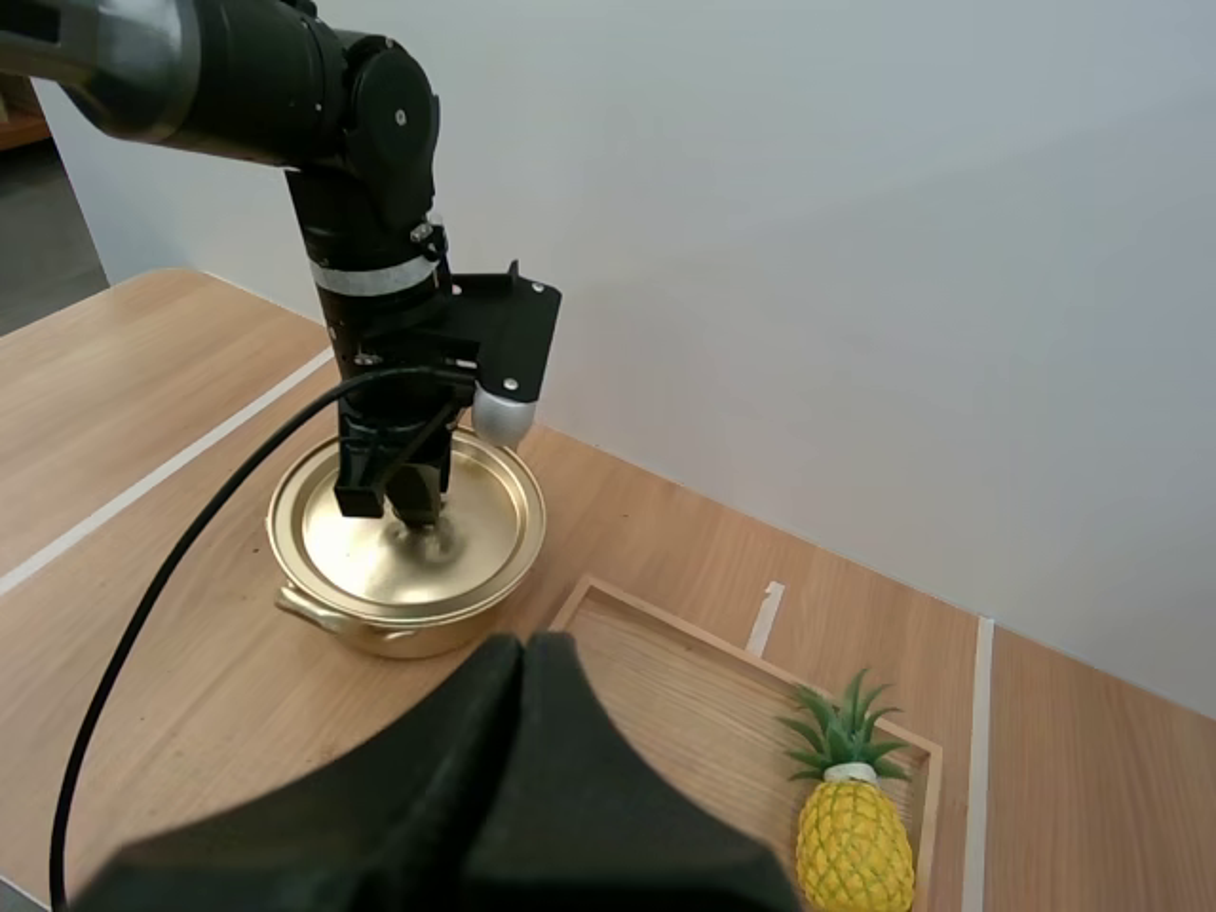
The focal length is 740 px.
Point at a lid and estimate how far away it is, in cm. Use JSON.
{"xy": [382, 570], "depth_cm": 43.5}
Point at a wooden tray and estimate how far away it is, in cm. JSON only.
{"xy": [694, 702], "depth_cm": 47.8}
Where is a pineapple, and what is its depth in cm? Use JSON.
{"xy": [855, 854], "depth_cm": 37.4}
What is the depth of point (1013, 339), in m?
0.45
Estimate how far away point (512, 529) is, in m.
0.48
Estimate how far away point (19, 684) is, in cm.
41.5
